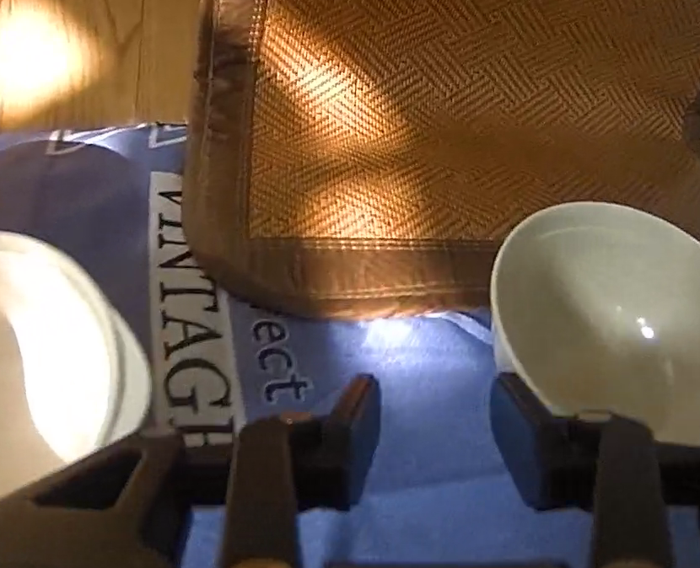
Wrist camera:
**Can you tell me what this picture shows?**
A dark gripper is held over a blue sheet with printed lettering, with white dishes on either side and a brown woven mat beyond.

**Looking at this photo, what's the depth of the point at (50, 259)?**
From the lens, the point at (50, 259) is about 21.1cm away.

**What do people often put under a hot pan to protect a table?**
A trivet

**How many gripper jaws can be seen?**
Two jaws

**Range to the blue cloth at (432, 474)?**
The distance from the camera to the blue cloth at (432, 474) comes out to 23.5cm.

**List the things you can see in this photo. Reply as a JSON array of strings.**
["white bowl on the right", "white dish on the left", "brown woven mat", "blue sheet with printed lettering", "wooden surface", "dark gripper jaws"]

